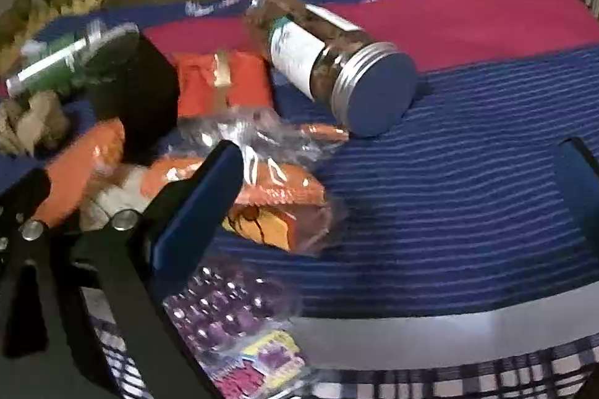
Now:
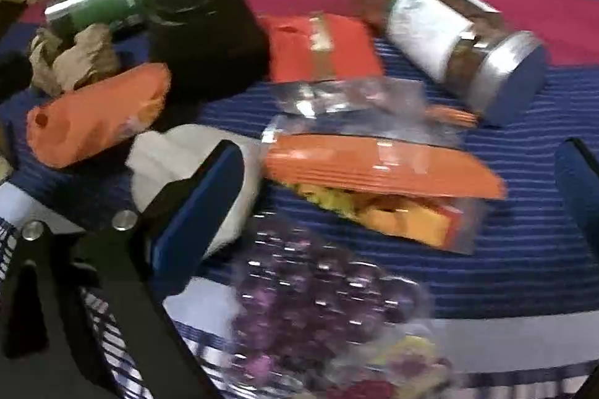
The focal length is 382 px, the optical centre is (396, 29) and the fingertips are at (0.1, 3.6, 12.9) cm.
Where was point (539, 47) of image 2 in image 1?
[389, 56]
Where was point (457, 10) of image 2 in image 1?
[320, 33]
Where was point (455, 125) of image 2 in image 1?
[323, 140]
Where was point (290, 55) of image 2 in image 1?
[194, 94]
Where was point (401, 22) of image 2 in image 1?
[277, 52]
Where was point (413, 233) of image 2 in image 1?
[271, 240]
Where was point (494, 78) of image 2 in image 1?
[343, 92]
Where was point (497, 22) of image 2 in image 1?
[358, 38]
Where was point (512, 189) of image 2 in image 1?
[383, 195]
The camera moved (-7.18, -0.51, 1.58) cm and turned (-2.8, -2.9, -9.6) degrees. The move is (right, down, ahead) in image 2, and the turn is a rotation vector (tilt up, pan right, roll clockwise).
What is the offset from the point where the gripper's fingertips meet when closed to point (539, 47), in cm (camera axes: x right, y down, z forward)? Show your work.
In image 1: (389, 56)
Lens distortion: small
Without the rotation = (389, 56) rotated by (2.8, 2.9, 9.6) degrees = (405, 37)
Disparity in x = 405 − 539 = -134 px
Pixels from centre = 405 − 396 = 9 px
Depth = (focal length × move right − pixels from centre × move ahead) / disparity = (382 × (-7.18) − 9 × 1.58) / (-134) = (-2742.76 − 14.22) / (-134) = -2756.98 / (-134) = 20.6 cm
Right of the camera ≈ 8.1 cm
Down from the camera ≈ 1.0 cm
Offset = (right, down, depth) − fingertips = (8.1, 1.0, 20.6) − (0.1, 3.6, 12.9) = (8.0, -2.6, 7.7) cm
Between the fingers? no
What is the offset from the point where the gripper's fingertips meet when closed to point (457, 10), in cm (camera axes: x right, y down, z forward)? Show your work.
In image 1: (320, 33)
Lens distortion: small
Without the rotation = (320, 33) rotated by (2.8, 2.9, 9.6) degrees = (342, 3)
Disparity in x = 342 − 457 = -115 px
Pixels from centre = 342 − 396 = -54 px
Depth = (focal length × move right − pixels from centre × move ahead) / disparity = (382 × (-7.18) − (-54) × 1.58) / (-115) = (-2742.76 − (-85.32)) / (-115) = -2657.44 / (-115) = 23.1 cm
Right of the camera = (x − centre x) × depth / focal length = (457 − 396) × 23.1 / 382 = 3.7 cm
Down from the camera = (y − centre y) × depth / focal length = (10 − 29) × 23.1 / 382 = -1.1 cm
Offset = (right, down, depth) − fingertips = (3.7, -1.1, 23.1) − (0.1, 3.6, 12.9) = (3.6, -4.7, 10.2) cm
Between the fingers? no
